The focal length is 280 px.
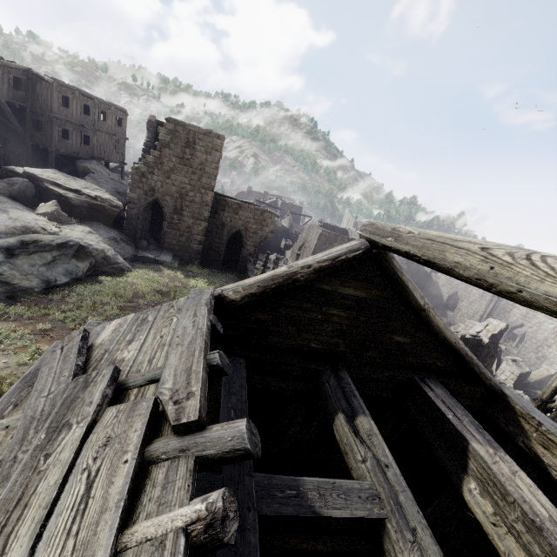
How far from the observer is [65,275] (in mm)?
13578

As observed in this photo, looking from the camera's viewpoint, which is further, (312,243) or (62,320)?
(312,243)

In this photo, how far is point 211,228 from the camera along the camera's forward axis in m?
24.2

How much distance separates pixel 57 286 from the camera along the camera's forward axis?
13.0 meters

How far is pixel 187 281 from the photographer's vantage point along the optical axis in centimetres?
1909

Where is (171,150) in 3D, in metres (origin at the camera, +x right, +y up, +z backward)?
(-7.89, 9.36, -20.44)

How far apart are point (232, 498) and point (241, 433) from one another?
0.38 m

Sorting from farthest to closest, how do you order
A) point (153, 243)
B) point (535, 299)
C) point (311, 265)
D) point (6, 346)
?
point (153, 243), point (6, 346), point (311, 265), point (535, 299)

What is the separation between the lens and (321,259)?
4.79m

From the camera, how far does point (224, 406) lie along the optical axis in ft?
12.4

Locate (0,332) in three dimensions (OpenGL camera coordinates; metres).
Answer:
(-8.65, -1.67, -8.66)

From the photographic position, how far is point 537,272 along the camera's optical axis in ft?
6.78

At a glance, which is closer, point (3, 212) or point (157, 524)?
point (157, 524)

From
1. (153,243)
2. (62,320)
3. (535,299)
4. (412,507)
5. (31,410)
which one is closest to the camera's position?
(535,299)

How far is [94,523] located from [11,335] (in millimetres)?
10099

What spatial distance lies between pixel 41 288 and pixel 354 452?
46.9 feet

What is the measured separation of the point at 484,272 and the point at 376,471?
9.16 feet

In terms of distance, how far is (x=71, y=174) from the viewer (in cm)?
3025

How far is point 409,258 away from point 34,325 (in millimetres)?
11965

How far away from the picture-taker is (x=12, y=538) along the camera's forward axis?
65.8 inches

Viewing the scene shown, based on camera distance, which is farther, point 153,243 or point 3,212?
point 153,243

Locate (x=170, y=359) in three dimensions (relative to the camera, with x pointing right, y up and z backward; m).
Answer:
(-1.15, -0.85, -2.95)

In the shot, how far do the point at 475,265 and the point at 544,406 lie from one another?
15160 mm
